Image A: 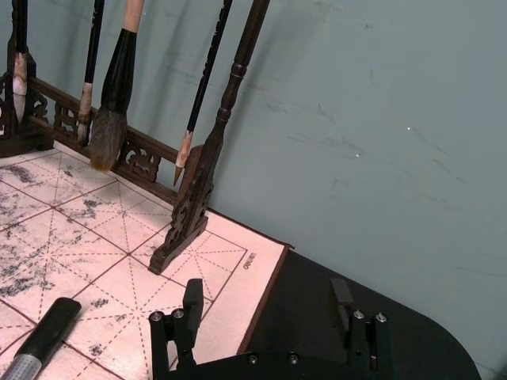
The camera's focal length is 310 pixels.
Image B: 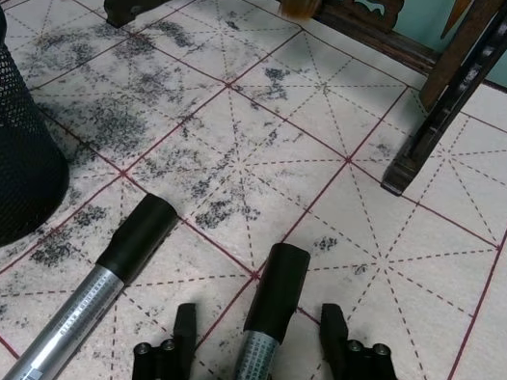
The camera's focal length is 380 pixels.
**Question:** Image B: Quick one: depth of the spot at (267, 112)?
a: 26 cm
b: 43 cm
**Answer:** a

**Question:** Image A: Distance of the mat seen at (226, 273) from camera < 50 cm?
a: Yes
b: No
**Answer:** a

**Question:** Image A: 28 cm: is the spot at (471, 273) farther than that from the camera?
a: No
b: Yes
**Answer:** b

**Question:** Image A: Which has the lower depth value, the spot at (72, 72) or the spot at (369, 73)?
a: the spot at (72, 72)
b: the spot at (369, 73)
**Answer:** b

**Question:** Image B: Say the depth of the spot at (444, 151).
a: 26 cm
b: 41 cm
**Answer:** a

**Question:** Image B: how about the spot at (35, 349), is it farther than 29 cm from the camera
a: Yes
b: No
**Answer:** b

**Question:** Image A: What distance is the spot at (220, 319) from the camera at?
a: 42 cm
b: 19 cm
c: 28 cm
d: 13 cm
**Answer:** c

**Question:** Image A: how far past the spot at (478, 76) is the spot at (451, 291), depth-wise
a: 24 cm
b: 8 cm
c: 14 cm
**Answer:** b

